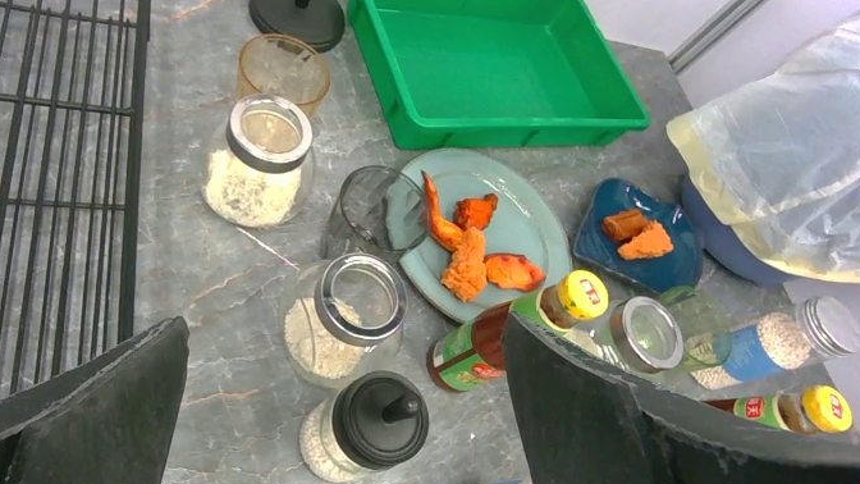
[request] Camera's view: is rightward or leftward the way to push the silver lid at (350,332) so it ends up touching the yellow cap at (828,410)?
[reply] rightward
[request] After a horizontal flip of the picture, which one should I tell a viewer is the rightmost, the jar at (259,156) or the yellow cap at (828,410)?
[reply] the jar
